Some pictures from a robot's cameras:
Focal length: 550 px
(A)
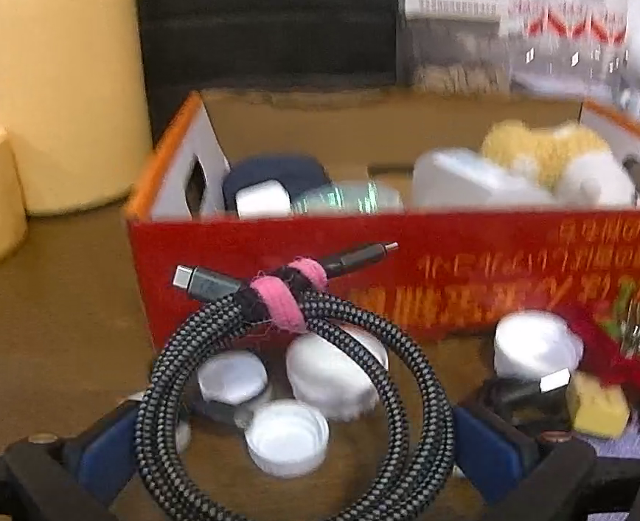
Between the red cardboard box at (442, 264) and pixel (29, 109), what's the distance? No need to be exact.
~31 centimeters
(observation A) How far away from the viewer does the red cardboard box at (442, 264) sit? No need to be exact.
~22 centimeters
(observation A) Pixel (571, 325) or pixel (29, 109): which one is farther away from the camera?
Pixel (29, 109)
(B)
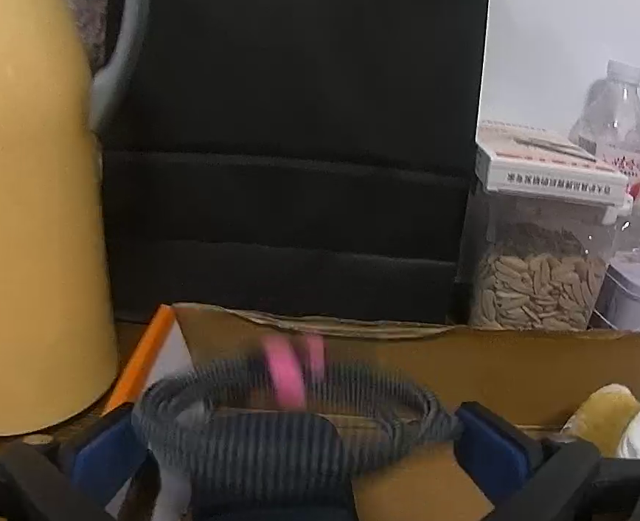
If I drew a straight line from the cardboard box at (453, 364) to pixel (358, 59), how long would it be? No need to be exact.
~20 centimeters
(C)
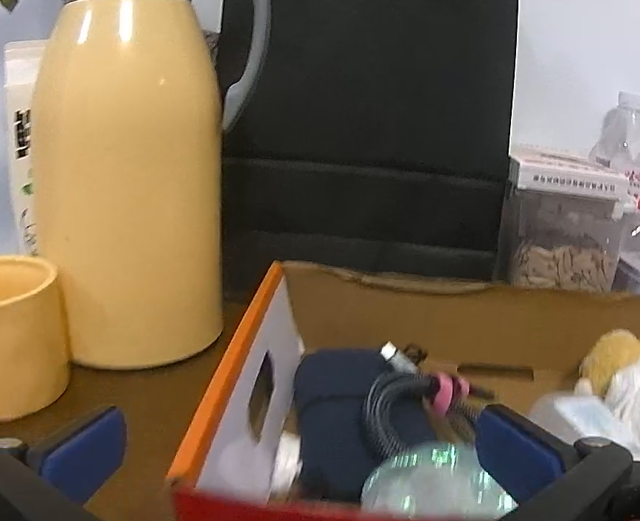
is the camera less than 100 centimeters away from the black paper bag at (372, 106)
Yes
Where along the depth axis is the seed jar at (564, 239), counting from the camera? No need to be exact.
~45 centimeters
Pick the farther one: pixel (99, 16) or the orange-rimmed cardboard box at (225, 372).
Pixel (99, 16)
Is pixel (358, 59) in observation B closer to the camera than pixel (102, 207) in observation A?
Yes
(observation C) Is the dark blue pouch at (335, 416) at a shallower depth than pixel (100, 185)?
Yes
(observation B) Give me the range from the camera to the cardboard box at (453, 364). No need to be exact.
~29 centimeters
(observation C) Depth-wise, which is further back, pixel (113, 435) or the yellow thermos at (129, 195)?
The yellow thermos at (129, 195)
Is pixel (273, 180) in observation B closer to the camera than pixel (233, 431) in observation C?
No
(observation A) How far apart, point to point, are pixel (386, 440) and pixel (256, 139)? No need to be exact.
~28 centimeters
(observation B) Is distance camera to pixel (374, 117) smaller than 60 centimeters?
Yes
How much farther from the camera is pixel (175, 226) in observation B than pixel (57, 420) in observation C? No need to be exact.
8 centimeters
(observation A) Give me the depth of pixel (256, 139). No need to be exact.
~42 centimeters
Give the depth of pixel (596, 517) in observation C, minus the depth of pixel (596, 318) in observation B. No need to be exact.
-34 centimeters
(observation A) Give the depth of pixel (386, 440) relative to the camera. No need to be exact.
~20 centimeters
